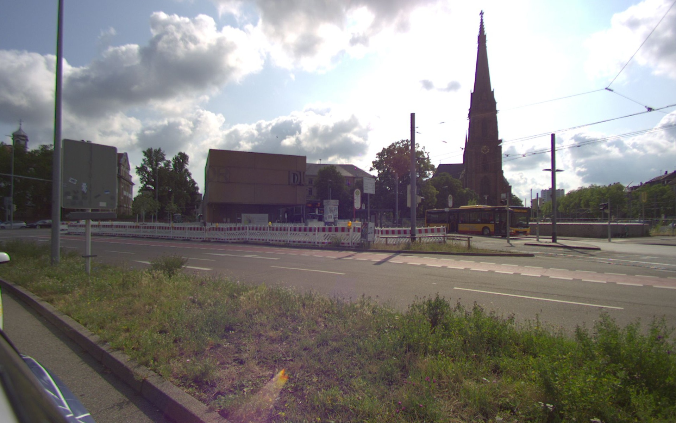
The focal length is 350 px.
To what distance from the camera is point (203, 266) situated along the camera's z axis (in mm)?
12098

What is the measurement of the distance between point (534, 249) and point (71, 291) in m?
21.5

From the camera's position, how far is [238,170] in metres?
32.2

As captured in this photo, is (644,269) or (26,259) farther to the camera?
(26,259)

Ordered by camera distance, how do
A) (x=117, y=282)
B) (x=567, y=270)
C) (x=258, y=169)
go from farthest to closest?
(x=258, y=169)
(x=567, y=270)
(x=117, y=282)

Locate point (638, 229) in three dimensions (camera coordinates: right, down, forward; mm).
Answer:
(30443, 1851, 34988)

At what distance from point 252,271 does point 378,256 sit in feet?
18.2

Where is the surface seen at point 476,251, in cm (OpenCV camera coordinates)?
(644, 181, 1578)

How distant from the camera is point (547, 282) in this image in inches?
340

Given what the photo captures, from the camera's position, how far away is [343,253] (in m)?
15.7

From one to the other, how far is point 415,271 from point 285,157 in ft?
83.8

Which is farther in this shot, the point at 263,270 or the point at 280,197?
the point at 280,197

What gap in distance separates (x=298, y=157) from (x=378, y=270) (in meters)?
25.5

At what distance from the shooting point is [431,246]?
58.1 ft

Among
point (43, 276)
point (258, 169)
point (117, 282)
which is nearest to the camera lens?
point (117, 282)

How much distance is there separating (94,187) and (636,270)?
51.4ft

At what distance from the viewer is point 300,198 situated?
113ft

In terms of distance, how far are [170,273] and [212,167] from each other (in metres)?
24.2

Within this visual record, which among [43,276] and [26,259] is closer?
[43,276]

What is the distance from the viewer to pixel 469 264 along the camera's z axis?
11.8 m

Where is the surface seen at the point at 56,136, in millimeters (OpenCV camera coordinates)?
(-7916, -2049, 10070)

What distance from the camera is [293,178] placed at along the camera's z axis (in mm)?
34475

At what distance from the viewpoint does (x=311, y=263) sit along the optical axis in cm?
1229
